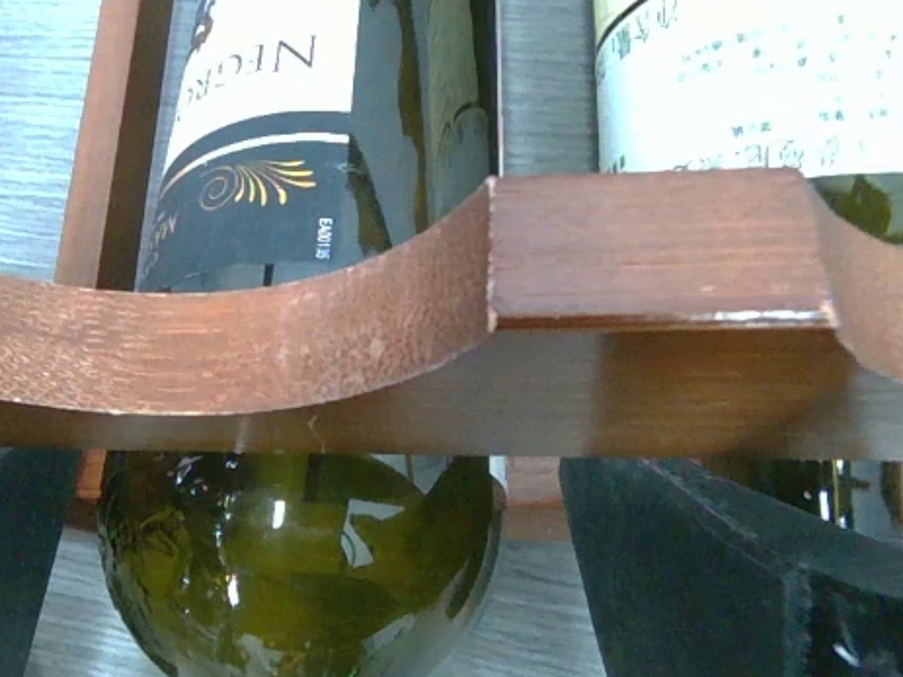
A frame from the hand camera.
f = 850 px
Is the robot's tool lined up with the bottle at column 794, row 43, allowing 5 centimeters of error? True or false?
false
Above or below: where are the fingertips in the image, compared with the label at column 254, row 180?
In the image, the fingertips are below the label at column 254, row 180.
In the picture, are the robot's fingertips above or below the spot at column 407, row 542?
In the picture, the robot's fingertips are above the spot at column 407, row 542.
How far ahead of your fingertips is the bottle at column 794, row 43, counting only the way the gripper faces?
Looks like 5.4 centimeters.
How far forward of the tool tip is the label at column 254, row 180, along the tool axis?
Still 3.6 centimeters.
